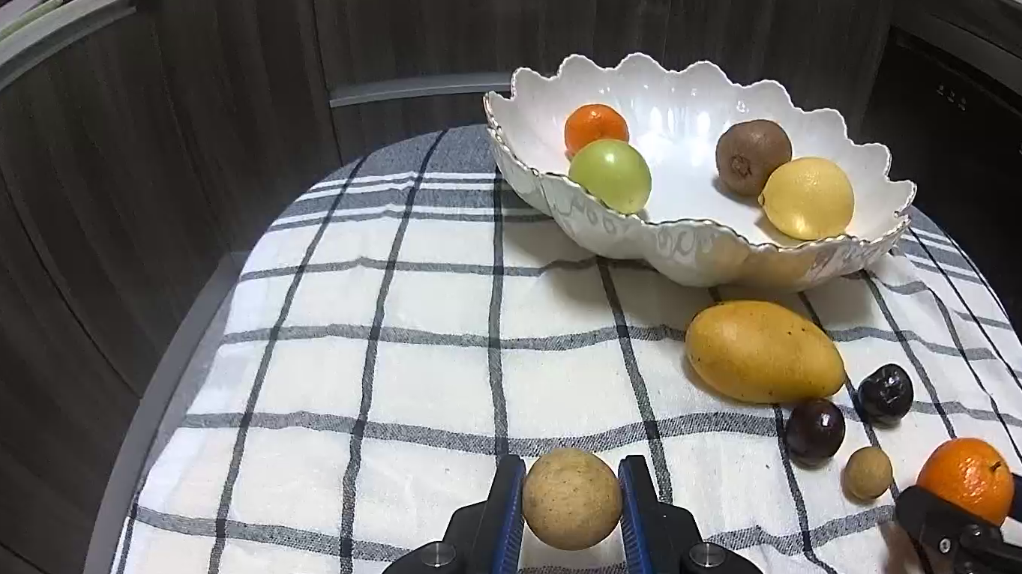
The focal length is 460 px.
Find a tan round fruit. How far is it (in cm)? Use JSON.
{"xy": [571, 499], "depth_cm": 10.0}
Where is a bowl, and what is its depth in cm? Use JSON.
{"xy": [697, 259], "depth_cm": 18.6}
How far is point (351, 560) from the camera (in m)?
0.139
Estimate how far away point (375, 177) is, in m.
0.317
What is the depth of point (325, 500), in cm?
15.3
